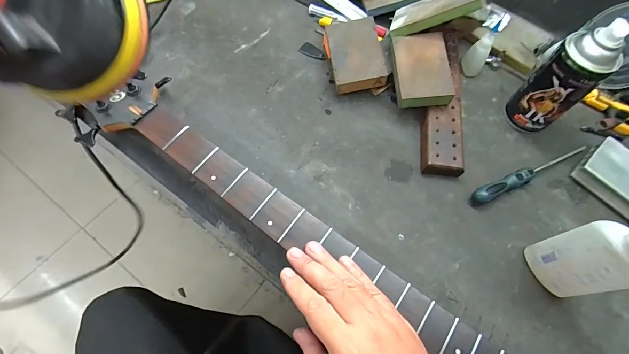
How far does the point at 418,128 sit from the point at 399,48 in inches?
4.45

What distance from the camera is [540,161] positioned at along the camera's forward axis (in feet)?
1.44

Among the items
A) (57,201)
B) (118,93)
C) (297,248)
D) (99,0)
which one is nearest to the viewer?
(99,0)

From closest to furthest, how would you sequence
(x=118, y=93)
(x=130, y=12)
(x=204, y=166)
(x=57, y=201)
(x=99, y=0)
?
(x=99, y=0)
(x=130, y=12)
(x=204, y=166)
(x=118, y=93)
(x=57, y=201)

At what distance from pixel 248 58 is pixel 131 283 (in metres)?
0.87

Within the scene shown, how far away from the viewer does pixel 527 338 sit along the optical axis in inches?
13.94

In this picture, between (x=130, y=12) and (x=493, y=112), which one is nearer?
(x=130, y=12)

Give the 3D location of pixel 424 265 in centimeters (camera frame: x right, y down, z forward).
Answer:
(12.7, 10.2, 37.7)

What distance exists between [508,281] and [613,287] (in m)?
0.09

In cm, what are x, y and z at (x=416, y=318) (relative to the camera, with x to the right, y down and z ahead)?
(10.0, 13.8, 31.9)

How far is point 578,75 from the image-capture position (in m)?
0.38

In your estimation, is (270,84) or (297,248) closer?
(297,248)

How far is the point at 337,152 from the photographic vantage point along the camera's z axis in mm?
437

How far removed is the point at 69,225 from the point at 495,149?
4.296ft

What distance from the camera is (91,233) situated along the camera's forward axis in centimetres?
112.1

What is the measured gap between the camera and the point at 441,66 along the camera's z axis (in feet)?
1.45

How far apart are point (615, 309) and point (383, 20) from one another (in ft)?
1.62

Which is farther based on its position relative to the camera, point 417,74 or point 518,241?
point 417,74

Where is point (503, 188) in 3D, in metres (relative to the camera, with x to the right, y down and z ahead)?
(0.238, 0.014, 0.410)

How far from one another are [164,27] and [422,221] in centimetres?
48.4

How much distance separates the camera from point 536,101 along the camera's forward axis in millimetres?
426

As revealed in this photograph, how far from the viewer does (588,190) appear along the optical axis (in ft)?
1.41

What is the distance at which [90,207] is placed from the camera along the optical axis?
116.6 cm
